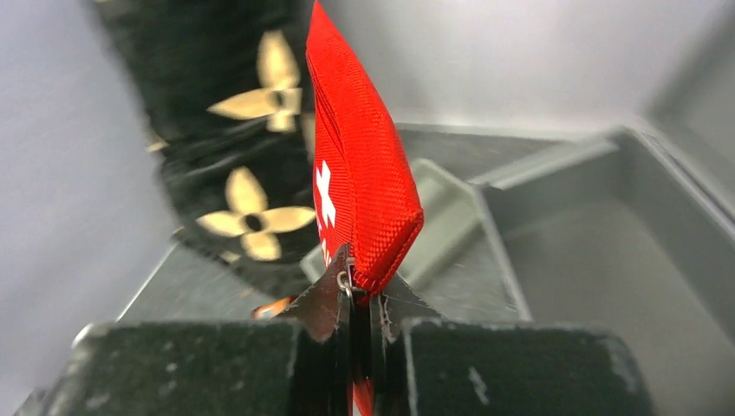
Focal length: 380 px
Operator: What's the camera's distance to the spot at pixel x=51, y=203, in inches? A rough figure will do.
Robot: 26 in
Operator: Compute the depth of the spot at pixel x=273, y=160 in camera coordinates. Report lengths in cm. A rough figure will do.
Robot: 52 cm
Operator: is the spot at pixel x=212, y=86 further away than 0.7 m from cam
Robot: No
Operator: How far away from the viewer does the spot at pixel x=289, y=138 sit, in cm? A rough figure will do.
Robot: 52 cm
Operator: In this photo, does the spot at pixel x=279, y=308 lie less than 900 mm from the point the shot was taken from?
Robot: Yes
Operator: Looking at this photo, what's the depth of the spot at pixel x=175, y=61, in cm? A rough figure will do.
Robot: 46 cm
